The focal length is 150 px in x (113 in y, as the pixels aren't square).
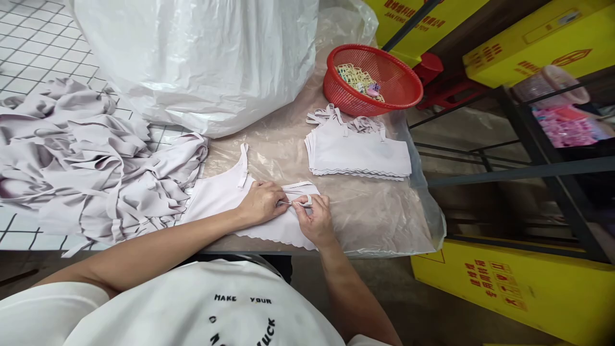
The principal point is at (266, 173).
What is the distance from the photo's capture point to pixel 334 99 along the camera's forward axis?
0.473 meters

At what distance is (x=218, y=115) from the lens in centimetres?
28.4

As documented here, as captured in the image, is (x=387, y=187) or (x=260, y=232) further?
(x=387, y=187)

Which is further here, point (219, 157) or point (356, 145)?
point (356, 145)

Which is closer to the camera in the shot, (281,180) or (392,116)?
(281,180)

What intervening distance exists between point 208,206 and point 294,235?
7.78 inches

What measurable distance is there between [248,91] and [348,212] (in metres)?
0.411

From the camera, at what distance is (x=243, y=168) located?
35.0 cm

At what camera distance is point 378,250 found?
0.363 meters

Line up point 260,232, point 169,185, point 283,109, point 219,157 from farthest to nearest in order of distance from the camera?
1. point 283,109
2. point 219,157
3. point 260,232
4. point 169,185

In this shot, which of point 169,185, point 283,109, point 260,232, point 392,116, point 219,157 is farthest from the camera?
point 392,116

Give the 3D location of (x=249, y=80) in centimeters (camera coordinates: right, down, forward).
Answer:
(-2.8, -20.4, 25.2)

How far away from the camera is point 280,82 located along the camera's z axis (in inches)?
11.59

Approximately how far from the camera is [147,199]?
0.256 m

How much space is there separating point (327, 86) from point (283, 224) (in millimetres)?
538

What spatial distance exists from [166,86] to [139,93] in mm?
64

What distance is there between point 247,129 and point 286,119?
0.122 meters

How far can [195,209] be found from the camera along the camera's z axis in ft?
0.973

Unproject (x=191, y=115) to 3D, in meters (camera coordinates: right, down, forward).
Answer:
(-0.137, -0.141, 0.281)

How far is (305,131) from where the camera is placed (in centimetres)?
43.7

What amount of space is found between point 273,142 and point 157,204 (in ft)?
0.995

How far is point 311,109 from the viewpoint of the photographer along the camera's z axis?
477mm

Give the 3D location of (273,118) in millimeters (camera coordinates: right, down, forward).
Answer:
(21, -191, 403)
